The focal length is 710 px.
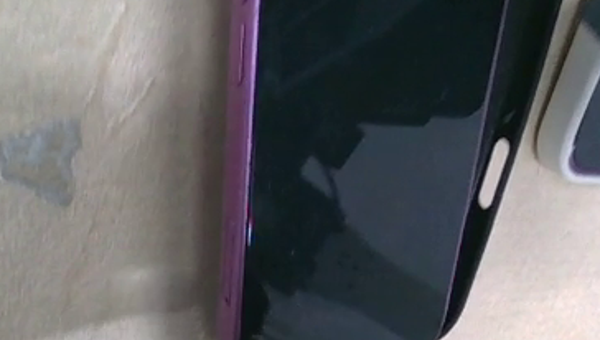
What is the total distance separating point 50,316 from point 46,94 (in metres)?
0.047

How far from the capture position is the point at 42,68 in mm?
131

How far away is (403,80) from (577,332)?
16.2 centimetres

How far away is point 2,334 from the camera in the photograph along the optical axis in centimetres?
14.4

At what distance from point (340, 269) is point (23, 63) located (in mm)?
82

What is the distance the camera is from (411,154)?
0.550ft

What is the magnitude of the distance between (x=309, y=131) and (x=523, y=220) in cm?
10.4

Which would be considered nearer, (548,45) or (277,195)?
(277,195)

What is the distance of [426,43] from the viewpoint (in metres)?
0.158

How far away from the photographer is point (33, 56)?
0.130 m

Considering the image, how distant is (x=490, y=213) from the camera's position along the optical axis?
8.15 inches

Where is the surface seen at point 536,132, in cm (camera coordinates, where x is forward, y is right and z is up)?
(21.1, 7.0, 1.1)

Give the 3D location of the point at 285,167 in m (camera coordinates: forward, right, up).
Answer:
(0.150, -0.003, 0.000)

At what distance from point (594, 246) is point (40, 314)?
0.631 feet

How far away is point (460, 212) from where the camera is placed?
0.184 meters

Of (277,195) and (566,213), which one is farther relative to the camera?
(566,213)

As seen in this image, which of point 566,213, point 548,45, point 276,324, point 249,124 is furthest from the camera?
point 566,213

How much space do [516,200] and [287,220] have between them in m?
0.095

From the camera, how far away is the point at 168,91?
0.146m

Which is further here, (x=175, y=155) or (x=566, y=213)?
(x=566, y=213)

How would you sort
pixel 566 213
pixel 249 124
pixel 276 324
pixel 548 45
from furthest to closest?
pixel 566 213 → pixel 548 45 → pixel 276 324 → pixel 249 124

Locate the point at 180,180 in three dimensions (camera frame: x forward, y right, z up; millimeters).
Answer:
(154, -26, -3)

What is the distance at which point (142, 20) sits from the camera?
138mm
